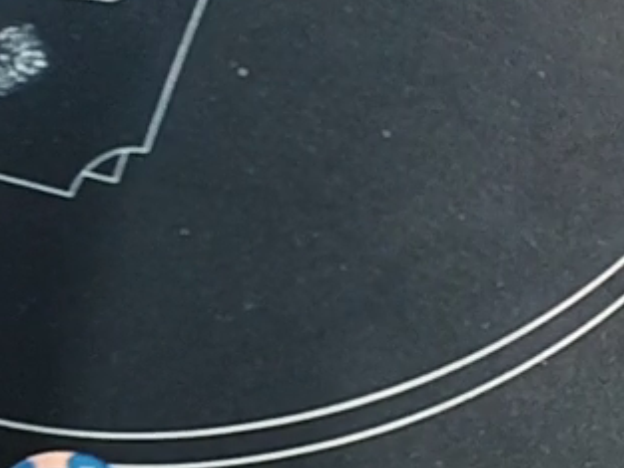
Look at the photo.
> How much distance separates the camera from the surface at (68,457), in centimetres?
12.7
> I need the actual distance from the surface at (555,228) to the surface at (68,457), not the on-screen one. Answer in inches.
4.5
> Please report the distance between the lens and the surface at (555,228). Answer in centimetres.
14.0
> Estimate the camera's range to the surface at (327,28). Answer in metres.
0.151
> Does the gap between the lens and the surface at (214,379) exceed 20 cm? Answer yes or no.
no
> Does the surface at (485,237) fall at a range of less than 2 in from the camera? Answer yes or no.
no
